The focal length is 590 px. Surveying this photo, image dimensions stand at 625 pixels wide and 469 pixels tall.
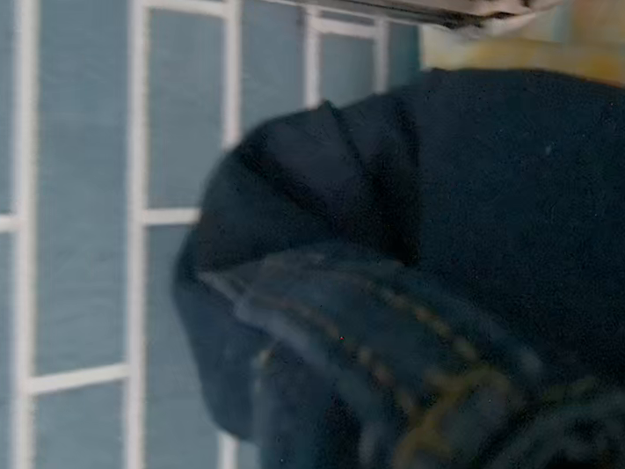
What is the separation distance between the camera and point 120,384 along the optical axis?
29.6 centimetres

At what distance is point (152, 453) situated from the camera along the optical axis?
11.98 inches

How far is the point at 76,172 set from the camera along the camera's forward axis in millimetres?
277

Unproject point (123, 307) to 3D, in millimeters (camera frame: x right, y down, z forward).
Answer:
(-79, 28, 292)

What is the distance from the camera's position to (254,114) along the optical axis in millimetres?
304

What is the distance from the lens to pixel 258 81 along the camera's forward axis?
30.3 centimetres

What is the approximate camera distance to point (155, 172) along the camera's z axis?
0.948ft

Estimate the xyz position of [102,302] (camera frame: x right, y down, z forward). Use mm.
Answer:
(-87, 25, 288)

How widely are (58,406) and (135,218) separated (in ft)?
0.255

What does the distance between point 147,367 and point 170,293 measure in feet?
0.103

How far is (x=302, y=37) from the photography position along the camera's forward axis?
1.012 ft

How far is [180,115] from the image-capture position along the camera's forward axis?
0.290 metres

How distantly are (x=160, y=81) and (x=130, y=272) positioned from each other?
8.1 cm

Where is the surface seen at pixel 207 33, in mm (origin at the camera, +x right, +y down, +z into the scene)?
(-47, -90, 290)

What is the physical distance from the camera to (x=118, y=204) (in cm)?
28.5
